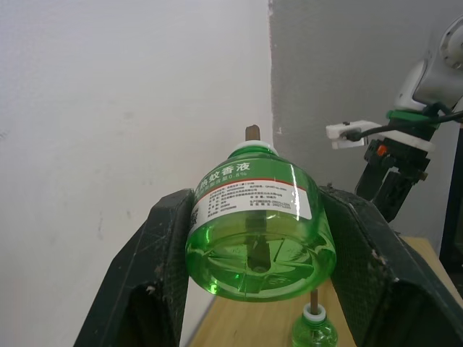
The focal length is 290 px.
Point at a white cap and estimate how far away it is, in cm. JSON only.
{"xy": [317, 318], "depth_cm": 26.5}
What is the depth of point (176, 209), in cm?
7.7
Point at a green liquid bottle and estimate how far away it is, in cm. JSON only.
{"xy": [259, 243], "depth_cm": 7.0}
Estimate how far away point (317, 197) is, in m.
0.080
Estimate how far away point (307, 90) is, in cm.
56.7
